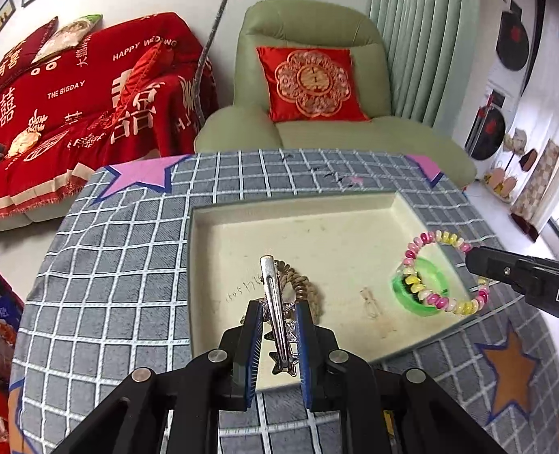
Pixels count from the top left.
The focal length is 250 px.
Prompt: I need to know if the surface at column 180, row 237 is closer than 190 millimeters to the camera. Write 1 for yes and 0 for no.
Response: 0

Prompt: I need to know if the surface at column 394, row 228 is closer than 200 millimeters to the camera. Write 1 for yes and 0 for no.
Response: 0

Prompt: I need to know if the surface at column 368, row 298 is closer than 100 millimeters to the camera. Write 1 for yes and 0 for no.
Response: 0

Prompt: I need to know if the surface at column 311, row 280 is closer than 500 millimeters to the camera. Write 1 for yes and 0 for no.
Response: 1

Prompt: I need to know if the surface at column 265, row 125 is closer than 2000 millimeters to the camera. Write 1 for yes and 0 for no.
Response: 1

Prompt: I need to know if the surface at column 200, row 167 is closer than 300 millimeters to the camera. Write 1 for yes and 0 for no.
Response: 0

